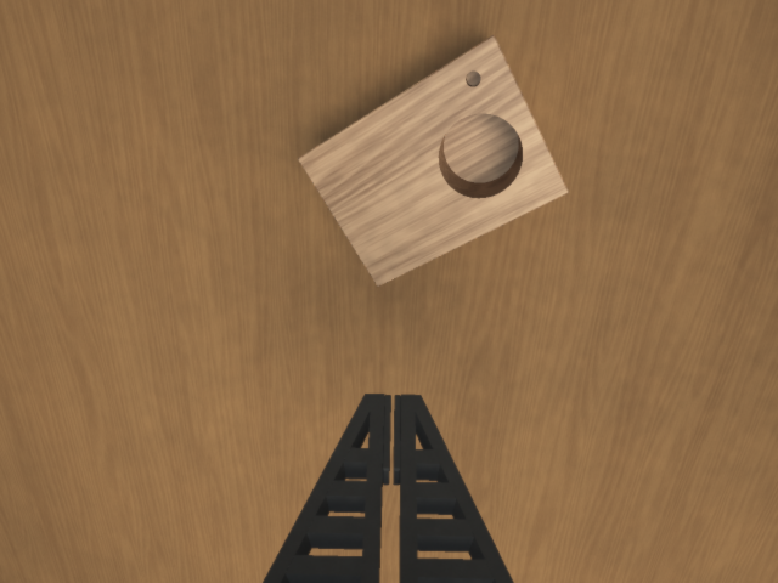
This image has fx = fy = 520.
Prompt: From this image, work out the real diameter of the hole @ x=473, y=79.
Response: Roughly 0.2 inches.

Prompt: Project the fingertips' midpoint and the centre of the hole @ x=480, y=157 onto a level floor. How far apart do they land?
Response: Roughly 1.5 inches.

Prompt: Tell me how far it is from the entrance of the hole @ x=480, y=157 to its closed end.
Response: Roughly 1.1 inches.

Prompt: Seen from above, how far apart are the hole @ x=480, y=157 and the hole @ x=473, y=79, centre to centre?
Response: Roughly 1.2 inches.

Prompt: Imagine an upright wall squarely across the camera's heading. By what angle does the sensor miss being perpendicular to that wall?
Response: Roughly 26 deg.

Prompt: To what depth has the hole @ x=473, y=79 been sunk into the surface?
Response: Roughly 0.4 inches.

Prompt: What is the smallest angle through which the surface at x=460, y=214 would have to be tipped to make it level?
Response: Roughly 0 deg.

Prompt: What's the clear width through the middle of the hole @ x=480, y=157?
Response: Roughly 1.3 inches.

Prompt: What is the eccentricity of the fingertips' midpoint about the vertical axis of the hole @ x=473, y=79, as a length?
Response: Roughly 2.6 inches.

